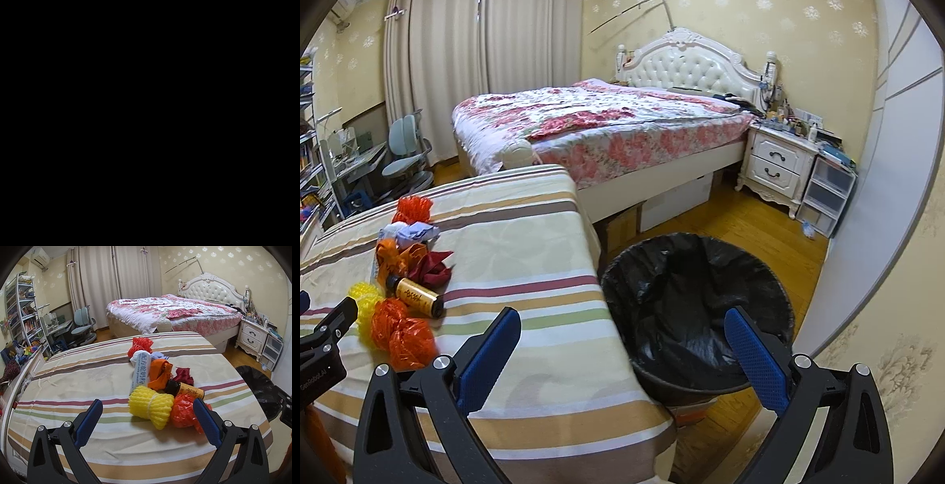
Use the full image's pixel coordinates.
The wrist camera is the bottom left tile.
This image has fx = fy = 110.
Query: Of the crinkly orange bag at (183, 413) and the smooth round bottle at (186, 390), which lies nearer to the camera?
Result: Closer: the crinkly orange bag
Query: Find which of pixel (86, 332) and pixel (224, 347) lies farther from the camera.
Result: I think pixel (86, 332).
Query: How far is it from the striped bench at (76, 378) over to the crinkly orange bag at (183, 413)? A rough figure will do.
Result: It's about 11 in.
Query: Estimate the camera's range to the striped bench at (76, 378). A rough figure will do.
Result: 11 in or so.
